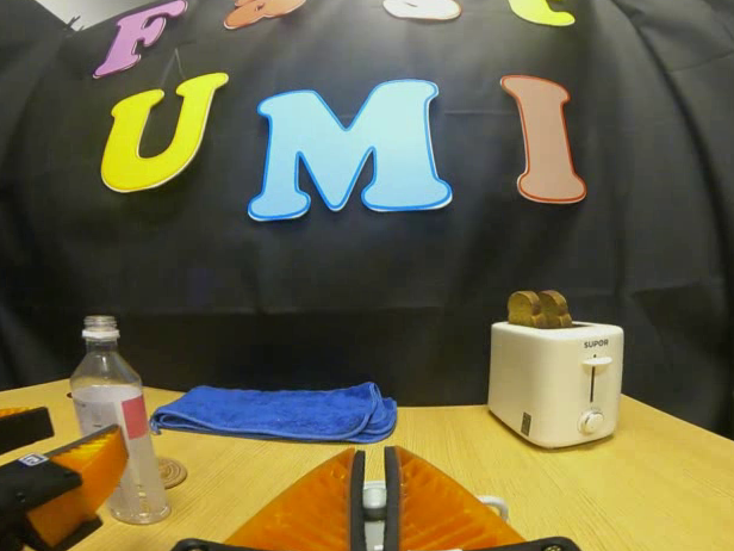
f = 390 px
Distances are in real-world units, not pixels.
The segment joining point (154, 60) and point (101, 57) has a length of 23.6 centimeters.
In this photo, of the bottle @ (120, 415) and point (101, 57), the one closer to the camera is the bottle @ (120, 415).
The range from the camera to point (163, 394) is 64.5 centimeters.
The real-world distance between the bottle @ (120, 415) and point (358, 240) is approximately 49.4 centimeters.
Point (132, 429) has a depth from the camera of 22.5 centimeters.
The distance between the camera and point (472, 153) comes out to 65.3 centimeters.
